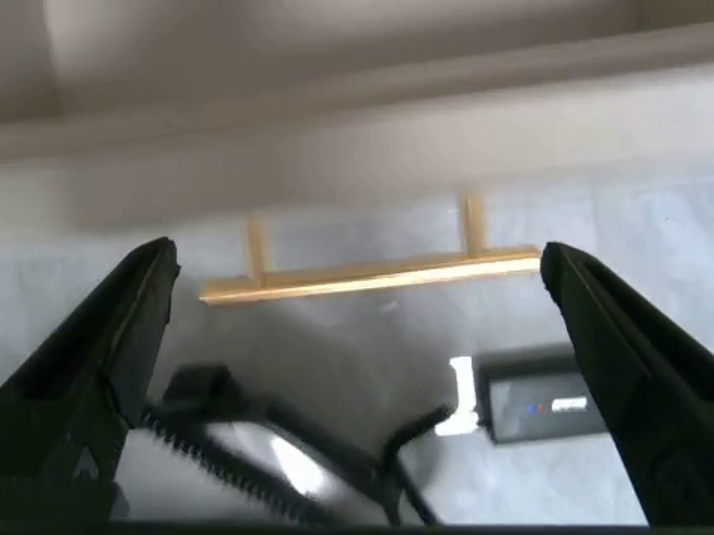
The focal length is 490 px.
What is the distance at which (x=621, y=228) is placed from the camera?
619mm

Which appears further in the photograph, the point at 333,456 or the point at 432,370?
the point at 432,370

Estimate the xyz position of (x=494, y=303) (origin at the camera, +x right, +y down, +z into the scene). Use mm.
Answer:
(177, 47, 634)

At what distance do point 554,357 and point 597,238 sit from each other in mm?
162

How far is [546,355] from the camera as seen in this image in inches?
25.37

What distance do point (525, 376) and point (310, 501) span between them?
0.327 m

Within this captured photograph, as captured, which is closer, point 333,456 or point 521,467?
point 333,456

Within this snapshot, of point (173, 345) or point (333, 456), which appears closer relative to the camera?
point (333, 456)

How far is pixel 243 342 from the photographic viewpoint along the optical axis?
2.105ft

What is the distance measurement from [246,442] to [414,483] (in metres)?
0.344

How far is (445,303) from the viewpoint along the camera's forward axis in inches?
24.89

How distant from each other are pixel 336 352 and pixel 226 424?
246mm

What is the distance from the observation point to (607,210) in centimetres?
61.6

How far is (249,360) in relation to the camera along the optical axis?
64.6cm

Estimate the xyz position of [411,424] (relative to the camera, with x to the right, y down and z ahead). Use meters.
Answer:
(0.073, 0.213, 0.659)

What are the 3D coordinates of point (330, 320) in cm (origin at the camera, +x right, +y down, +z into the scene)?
(-3.5, 7.0, 63.6)

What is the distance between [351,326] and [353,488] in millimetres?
239

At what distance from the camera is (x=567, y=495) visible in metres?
0.667

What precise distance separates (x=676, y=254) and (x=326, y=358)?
0.465 metres

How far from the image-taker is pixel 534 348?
64.3 cm

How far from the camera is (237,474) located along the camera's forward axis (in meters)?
0.406
